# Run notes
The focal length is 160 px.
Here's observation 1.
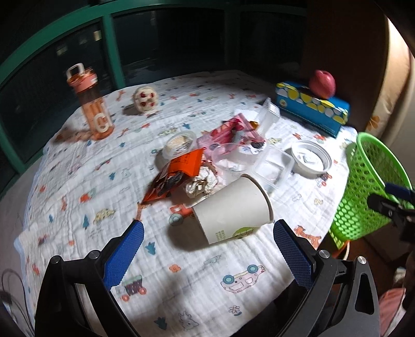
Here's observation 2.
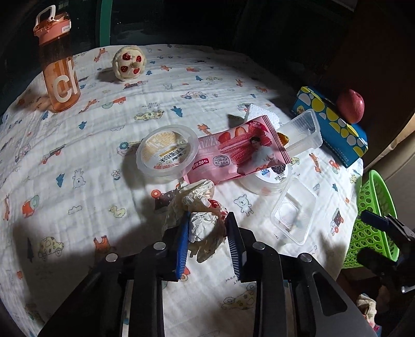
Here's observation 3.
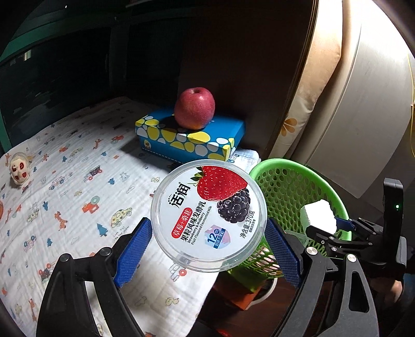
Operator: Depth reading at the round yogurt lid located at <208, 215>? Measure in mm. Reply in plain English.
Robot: From the lens, the round yogurt lid located at <208, 215> is about 113 millimeters away.
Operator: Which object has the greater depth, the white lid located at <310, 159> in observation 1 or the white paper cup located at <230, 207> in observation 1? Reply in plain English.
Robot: Out of the white lid located at <310, 159> in observation 1 and the white paper cup located at <230, 207> in observation 1, the one further from the camera is the white lid.
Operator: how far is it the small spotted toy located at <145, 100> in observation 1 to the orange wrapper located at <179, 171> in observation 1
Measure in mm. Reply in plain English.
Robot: The vector from the small spotted toy located at <145, 100> in observation 1 to the orange wrapper located at <179, 171> in observation 1 has a length of 342 millimeters.
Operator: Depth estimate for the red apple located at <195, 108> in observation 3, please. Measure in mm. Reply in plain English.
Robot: The z-distance from the camera to the red apple located at <195, 108> in observation 3 is 273 millimeters.
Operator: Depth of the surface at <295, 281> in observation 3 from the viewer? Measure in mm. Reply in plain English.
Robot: The surface at <295, 281> in observation 3 is at a depth of 60 millimeters.
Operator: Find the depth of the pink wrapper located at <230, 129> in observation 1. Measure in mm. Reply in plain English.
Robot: The pink wrapper located at <230, 129> in observation 1 sits 295 millimeters from the camera.
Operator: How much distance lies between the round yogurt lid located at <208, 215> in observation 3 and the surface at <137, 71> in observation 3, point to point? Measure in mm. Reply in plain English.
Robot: A string stretched from the round yogurt lid located at <208, 215> in observation 3 to the surface at <137, 71> in observation 3 would measure 773 millimeters.
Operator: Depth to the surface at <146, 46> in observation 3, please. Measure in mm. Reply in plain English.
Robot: The camera's distance to the surface at <146, 46> in observation 3 comes out to 479 millimeters.
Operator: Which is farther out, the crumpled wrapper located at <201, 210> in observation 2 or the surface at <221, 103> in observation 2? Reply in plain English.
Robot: Of the crumpled wrapper located at <201, 210> in observation 2 and the surface at <221, 103> in observation 2, the one farther from the camera is the surface at <221, 103> in observation 2.
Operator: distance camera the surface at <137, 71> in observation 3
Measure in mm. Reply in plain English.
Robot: Seen from the camera, the surface at <137, 71> in observation 3 lies at a depth of 577 millimeters.
